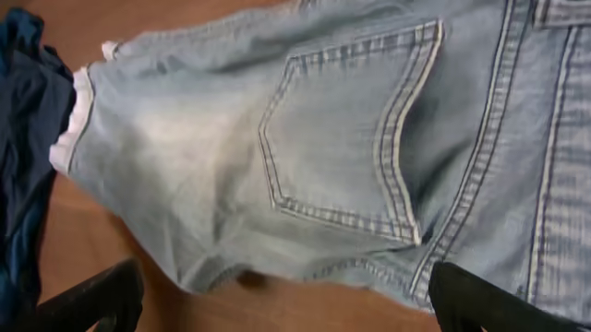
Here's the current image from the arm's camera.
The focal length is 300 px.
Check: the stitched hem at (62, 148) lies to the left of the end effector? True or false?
True.

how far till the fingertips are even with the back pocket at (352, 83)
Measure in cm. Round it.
16 centimetres.

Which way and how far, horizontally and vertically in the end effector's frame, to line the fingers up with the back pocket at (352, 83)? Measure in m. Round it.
Right by 0.04 metres / up by 0.03 metres.

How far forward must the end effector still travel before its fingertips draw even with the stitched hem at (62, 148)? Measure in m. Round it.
0.30 metres.

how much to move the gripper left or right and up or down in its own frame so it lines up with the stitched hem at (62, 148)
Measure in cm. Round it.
Left by 32 centimetres / down by 8 centimetres.

